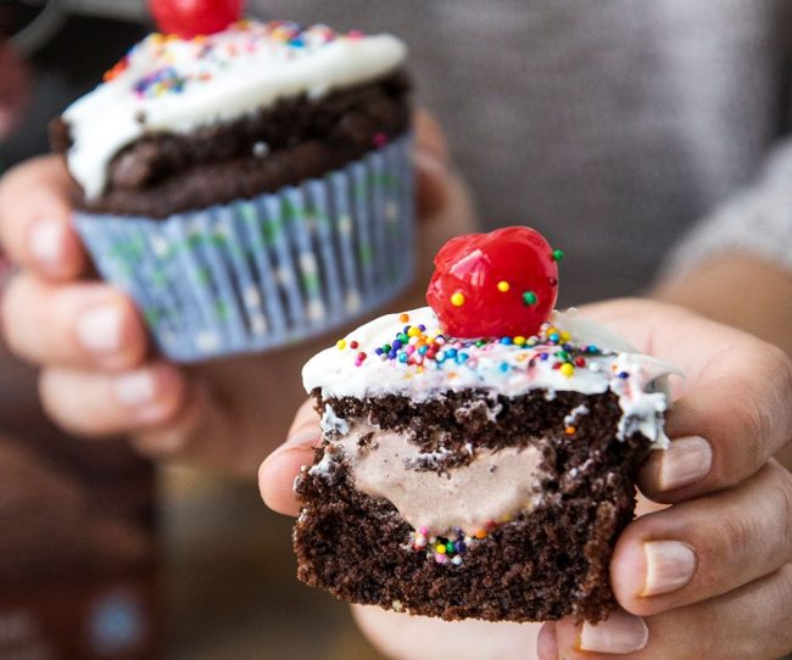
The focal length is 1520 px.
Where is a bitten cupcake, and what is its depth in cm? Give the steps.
Position in the image: (477, 447)
Edge pixels: (389, 608), (561, 253)
Span in pixels = √((561 − 389)² + (608 − 253)²) = 394 px
True span ≈ 6.0 cm
Depth = focal length × true span / span in pixels = 1520 × 6.0 / 394 = 23.1 cm
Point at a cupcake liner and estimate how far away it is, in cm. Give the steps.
Position in the image: (265, 258)
Edge pixels: (111, 283), (411, 227)
Span in pixels = √((411 − 111)² + (283 − 227)²) = 305 px
True span ≈ 7.1 cm
Depth = focal length × true span / span in pixels = 1520 × 7.1 / 305 = 35.4 cm
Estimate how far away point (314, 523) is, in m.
0.238
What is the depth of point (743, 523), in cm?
23.9
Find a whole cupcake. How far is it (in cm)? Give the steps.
Position in the image: (246, 182)
Edge pixels: (76, 216), (407, 150)
Span in pixels = √((407 − 76)² + (216 − 150)²) = 338 px
True span ≈ 7.6 cm
Depth = focal length × true span / span in pixels = 1520 × 7.6 / 338 = 34.2 cm
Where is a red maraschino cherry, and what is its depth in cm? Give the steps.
Position in the image: (495, 284)
Edge pixels: (429, 303), (562, 256)
Span in pixels = √((562 − 429)² + (303 − 256)²) = 141 px
True span ≈ 2.1 cm
Depth = focal length × true span / span in pixels = 1520 × 2.1 / 141 = 22.6 cm
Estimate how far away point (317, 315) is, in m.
0.357
